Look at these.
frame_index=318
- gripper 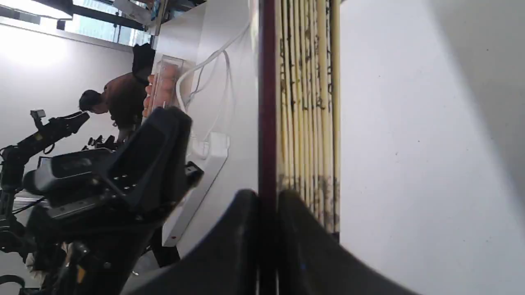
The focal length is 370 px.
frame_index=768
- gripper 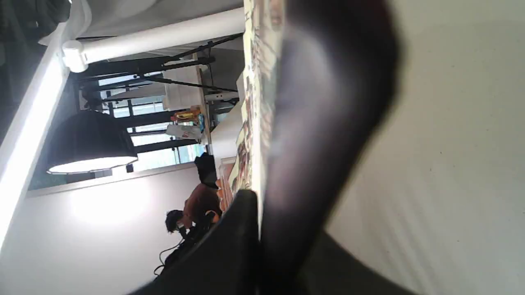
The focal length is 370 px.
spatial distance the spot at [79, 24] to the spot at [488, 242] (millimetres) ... 2276
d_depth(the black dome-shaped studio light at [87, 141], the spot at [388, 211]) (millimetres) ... 2774
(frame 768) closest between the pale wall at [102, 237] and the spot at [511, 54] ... spot at [511, 54]
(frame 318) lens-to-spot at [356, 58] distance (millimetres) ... 355
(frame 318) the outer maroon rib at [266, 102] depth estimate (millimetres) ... 107
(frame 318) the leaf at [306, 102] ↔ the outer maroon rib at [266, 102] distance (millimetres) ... 15
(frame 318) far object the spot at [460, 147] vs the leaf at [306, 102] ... spot at [460, 147]
